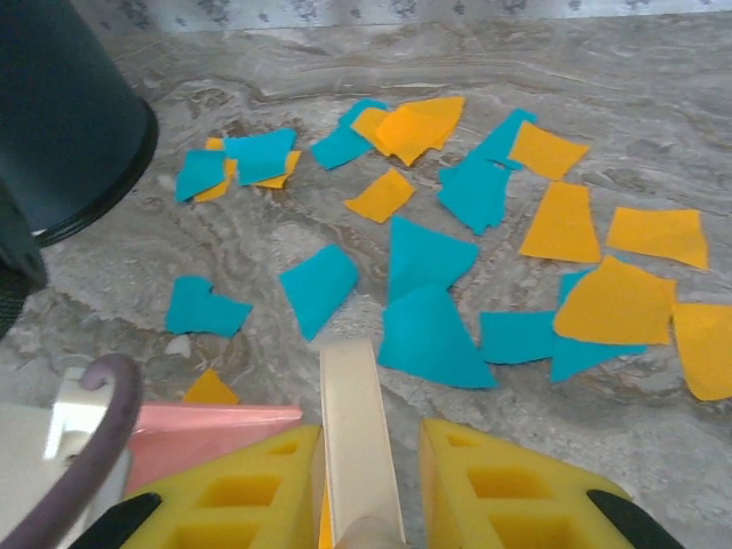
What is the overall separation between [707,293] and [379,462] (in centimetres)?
29.8

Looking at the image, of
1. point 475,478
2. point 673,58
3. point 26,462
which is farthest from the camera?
point 673,58

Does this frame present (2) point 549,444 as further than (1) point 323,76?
No

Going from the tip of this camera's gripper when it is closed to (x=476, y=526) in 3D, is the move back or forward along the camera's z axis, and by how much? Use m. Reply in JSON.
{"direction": "back", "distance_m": 0.038}

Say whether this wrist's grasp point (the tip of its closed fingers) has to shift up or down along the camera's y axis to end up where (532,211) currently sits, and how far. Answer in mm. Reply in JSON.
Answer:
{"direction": "up", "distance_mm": 85}

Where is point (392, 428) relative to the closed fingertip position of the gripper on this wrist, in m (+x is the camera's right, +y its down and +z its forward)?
(0.015, 0.060, 0.185)

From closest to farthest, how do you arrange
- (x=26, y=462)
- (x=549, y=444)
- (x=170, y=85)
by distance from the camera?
(x=26, y=462) → (x=549, y=444) → (x=170, y=85)

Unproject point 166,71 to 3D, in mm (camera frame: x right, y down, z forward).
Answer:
(-242, -245, 533)

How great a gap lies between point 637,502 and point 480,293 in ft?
0.49

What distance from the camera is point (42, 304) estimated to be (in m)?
0.38

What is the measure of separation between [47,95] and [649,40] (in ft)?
1.76

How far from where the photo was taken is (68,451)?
6.59 inches

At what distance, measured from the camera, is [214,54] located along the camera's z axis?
0.53 metres

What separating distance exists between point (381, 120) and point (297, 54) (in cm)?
16.7

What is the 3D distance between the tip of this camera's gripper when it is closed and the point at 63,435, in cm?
13.8

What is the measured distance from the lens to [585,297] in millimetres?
300

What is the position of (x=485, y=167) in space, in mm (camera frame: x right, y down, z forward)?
(98, -90, 372)

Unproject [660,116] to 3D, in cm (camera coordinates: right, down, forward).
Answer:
(24.8, -13.4, 37.4)

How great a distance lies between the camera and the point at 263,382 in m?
0.31

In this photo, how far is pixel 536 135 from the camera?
1.257 feet

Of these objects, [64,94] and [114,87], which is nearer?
[64,94]

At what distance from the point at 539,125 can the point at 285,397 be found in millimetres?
310

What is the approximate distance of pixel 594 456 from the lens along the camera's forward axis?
9.92 inches

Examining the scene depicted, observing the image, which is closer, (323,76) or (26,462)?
(26,462)

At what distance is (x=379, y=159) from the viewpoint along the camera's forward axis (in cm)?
40.0

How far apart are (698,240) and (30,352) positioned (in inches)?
20.02

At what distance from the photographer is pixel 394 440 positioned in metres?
0.27
